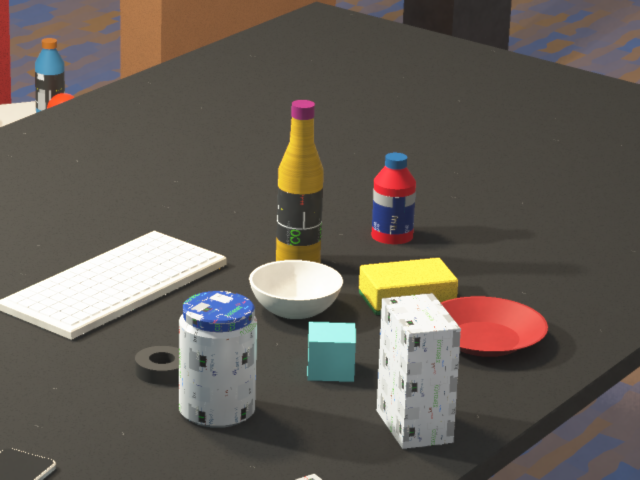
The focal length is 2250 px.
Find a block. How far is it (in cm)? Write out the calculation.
Location: (331, 351)
Opposite edges: (330, 380), (332, 323)
Size in the image = √((332 − 330)² + (380 − 323)²) = 57 px
Physical size ≈ 7.2 cm
Distance = focal length × physical size ÷ size in the image = 2250 × 7.2 ÷ 57 = 284.2 cm
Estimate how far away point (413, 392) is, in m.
2.56
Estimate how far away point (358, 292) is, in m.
2.96
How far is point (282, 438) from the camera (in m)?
2.60
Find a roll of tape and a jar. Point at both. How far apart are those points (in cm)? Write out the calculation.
Roll of tape: pixel (158, 365), depth ≈ 271.3 cm
Jar: pixel (217, 359), depth ≈ 257.2 cm
Offset in the image plane ≈ 7.9 cm
Depth offset = 271.3 − 257.2 = 14.1 cm
Total distance = √(offset in the image plane² + depth offset²) = √(7.9² + 14.1²) = 16.2 cm
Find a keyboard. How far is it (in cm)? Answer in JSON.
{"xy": [111, 284], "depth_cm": 292.2}
